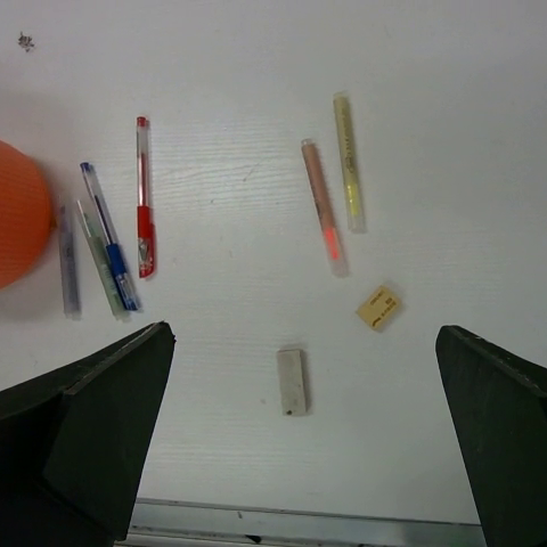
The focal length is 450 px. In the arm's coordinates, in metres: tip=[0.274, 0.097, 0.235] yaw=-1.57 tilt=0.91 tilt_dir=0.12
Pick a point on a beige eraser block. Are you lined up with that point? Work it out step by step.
Beige eraser block: pixel (382, 304)
Spot straight below the gripper: (348, 308)
Gap right in the picture ≈ 0.028 m
Gap up in the picture ≈ 0.004 m
Picture right, in the arm's axes = (cos(yaw), sin(yaw)) = (cos(-1.57), sin(-1.57)) = (0.001, -1.000)
Picture up, in the arm's axes = (-sin(yaw), cos(yaw)) = (1.000, 0.001)
Move = gap right × picture right + gap up × picture up = 0.028 × (0.001, -1.000) + 0.004 × (1.000, 0.001) = (0.004, -0.028) m
Goal = tip + move = (0.274, 0.097) + (0.004, -0.028) = (0.278, 0.069) m
Distance to move = √(0.004² + (-0.028)²) = 0.028 m
Lined up (within 0.02 m)? 0.028 ≥ 0.02, so no
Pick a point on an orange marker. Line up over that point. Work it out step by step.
Orange marker: pixel (336, 259)
Spot straight below the gripper: (348, 308)
Gap right in the picture ≈ -0.009 m
Gap up in the picture ≈ 0.042 m
Picture right, in the arm's axes = (cos(yaw), sin(yaw)) = (cos(-1.57), sin(-1.57)) = (0.001, -1.000)
Picture up, in the arm's axes = (-sin(yaw), cos(yaw)) = (1.000, 0.001)
Move = gap right × picture right + gap up × picture up = -0.009 × (0.001, -1.000) + 0.042 × (1.000, 0.001) = (0.042, 0.009) m
Goal = tip + move = (0.274, 0.097) + (0.042, 0.009) = (0.316, 0.106) m
Distance to move = √(0.042² + 0.009²) = 0.043 m
Lined up before moving (within 0.02 m)? 0.043 ≥ 0.02, so no
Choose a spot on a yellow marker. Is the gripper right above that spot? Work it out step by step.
Yellow marker: pixel (347, 145)
Spot straight below the gripper: (348, 308)
Gap right in the picture ≈ 0.001 m
Gap up in the picture ≈ 0.138 m
Picture right, in the arm's axes = (cos(yaw), sin(yaw)) = (cos(-1.57), sin(-1.57)) = (0.001, -1.000)
Picture up, in the arm's axes = (-sin(yaw), cos(yaw)) = (1.000, 0.001)
Move = gap right × picture right + gap up × picture up = 0.001 × (0.001, -1.000) + 0.138 × (1.000, 0.001) = (0.138, -0.001) m
Goal = tip + move = (0.274, 0.097) + (0.138, -0.001) = (0.412, 0.096) m
Distance to move = √(0.138² + (-0.001)²) = 0.138 m
Lined up (within 0.02 m)? 0.138 ≥ 0.02, so no
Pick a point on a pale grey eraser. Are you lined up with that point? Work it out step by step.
Pale grey eraser: pixel (294, 399)
Spot straight below the gripper: (348, 308)
Gap right in the picture ≈ -0.044 m
Gap up in the picture ≈ -0.074 m
Picture right, in the arm's axes = (cos(yaw), sin(yaw)) = (cos(-1.57), sin(-1.57)) = (0.001, -1.000)
Picture up, in the arm's axes = (-sin(yaw), cos(yaw)) = (1.000, 0.001)
Move = gap right × picture right + gap up × picture up = -0.044 × (0.001, -1.000) + (-0.074) × (1.000, 0.001) = (-0.074, 0.044) m
Goal = tip + move = (0.274, 0.097) + (-0.074, 0.044) = (0.200, 0.141) m
Distance to move = √((-0.074)² + 0.044²) = 0.086 m
Lined up (within 0.02 m)? 0.086 ≥ 0.02, so no
